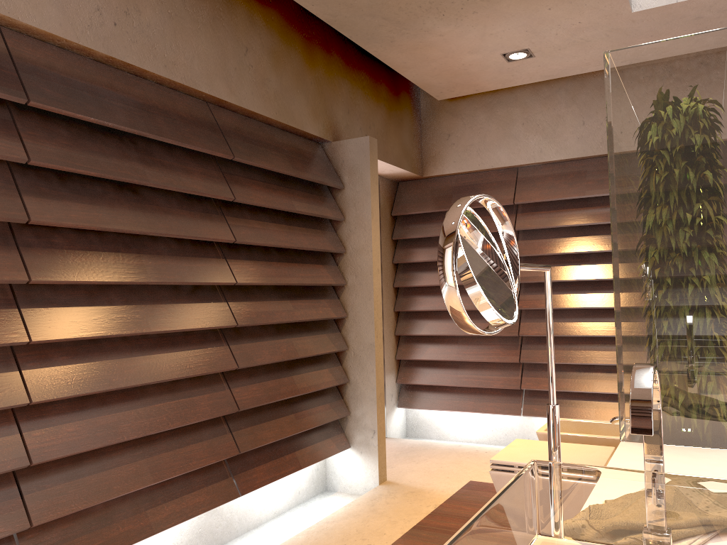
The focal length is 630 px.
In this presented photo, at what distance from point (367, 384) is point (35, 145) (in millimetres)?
2187

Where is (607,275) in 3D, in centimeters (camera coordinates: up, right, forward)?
(-2, 163, 421)

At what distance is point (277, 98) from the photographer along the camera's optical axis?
10.8ft

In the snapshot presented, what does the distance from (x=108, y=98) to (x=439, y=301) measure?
304cm

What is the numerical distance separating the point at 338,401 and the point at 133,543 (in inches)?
60.7

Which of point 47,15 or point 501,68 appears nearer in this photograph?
point 47,15

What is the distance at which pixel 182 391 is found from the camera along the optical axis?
260 centimetres

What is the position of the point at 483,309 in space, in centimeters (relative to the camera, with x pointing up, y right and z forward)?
(-5, 15, 76)

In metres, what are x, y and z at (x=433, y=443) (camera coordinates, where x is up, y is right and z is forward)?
(-1.23, 0.50, 4.53)

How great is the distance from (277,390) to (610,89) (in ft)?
6.59

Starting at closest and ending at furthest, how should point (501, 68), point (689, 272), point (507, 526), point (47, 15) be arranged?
point (507, 526) < point (689, 272) < point (47, 15) < point (501, 68)

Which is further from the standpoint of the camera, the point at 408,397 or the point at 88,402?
the point at 408,397

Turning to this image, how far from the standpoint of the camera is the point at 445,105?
192 inches

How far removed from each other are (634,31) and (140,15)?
8.56ft

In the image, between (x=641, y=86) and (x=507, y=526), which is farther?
(x=641, y=86)

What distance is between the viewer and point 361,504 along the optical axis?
3250 millimetres

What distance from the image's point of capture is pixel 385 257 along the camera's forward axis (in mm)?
4883

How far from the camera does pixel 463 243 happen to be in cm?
77

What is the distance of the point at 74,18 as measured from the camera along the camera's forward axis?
224 centimetres

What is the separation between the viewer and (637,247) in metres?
1.90

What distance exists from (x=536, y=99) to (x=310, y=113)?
6.09 feet

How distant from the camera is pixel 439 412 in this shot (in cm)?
495

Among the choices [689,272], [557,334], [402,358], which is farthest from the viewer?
[402,358]
